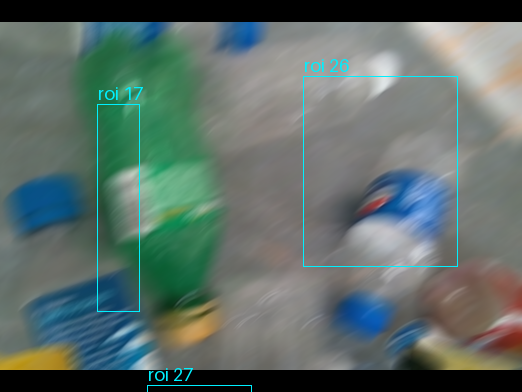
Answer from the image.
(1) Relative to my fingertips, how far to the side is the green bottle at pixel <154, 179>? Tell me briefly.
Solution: Around 39 mm to the left.
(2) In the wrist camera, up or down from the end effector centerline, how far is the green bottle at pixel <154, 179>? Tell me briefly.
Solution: Roughly 15 mm up.
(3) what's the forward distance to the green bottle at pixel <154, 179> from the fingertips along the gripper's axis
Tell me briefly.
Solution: 99 mm or so.
